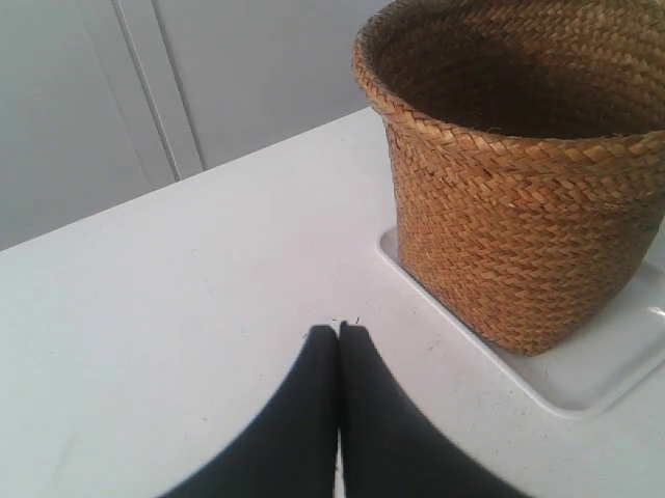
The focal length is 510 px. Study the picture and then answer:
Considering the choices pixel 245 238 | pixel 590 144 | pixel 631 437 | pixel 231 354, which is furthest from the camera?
pixel 245 238

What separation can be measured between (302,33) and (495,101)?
446 mm

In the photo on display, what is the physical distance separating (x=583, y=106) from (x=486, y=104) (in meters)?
0.08

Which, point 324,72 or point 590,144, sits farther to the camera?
point 324,72

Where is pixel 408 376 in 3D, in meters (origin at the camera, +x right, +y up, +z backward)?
(0.065, -0.125, -0.426)

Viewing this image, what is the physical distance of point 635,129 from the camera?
433 millimetres

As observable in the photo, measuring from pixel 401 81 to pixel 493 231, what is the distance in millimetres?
164

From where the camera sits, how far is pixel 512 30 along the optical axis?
45.2 cm

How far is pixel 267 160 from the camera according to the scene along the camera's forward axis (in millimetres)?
724

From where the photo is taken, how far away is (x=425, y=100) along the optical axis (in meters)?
0.47

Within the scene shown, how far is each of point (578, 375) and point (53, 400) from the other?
436mm

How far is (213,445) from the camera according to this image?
1.298 feet

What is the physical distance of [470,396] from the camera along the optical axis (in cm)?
40.6

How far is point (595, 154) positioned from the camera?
249mm

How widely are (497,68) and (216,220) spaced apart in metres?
0.36

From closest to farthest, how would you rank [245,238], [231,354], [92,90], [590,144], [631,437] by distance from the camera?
[590,144]
[631,437]
[231,354]
[245,238]
[92,90]

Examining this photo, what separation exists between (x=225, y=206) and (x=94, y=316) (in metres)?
0.20

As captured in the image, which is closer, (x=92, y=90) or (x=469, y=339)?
(x=469, y=339)

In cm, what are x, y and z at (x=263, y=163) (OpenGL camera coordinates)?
(-9.5, 8.9, -72.0)

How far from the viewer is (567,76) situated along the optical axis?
459 millimetres

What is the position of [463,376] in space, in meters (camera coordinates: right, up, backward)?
(0.109, -0.123, -0.421)

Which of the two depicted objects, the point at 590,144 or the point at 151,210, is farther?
the point at 151,210

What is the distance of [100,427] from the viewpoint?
416 mm
